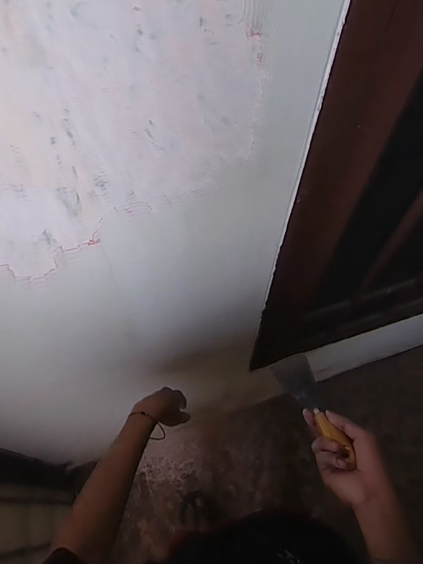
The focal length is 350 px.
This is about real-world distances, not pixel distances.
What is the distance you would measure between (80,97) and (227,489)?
138.0cm

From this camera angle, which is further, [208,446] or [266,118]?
[208,446]

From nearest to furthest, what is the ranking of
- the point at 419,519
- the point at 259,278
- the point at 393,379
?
the point at 259,278 < the point at 419,519 < the point at 393,379

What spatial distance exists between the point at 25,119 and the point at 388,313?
102.6 cm

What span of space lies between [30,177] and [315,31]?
27.8cm

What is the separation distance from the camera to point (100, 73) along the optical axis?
0.882 ft

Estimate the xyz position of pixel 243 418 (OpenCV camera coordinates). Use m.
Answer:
(0.131, 0.558, 1.447)

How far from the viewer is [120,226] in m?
0.409

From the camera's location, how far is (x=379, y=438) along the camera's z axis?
145.1 centimetres

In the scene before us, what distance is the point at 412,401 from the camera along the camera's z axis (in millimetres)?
1514

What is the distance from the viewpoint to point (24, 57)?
0.807ft

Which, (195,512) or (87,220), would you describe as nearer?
(87,220)

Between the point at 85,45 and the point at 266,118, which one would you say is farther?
the point at 266,118

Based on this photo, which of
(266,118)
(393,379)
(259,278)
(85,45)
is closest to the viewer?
(85,45)

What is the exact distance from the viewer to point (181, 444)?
1.431 m

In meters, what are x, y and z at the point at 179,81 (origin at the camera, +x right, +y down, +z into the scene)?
(-0.026, -0.167, 0.295)

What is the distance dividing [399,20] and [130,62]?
0.241m

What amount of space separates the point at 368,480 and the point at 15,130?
1.687ft

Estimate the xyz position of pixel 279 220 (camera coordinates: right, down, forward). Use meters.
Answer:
(0.096, -0.087, 0.502)

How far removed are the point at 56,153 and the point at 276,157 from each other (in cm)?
22.7

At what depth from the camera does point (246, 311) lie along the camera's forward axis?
0.728 m

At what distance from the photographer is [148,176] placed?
0.363m

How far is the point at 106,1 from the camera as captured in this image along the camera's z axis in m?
0.234
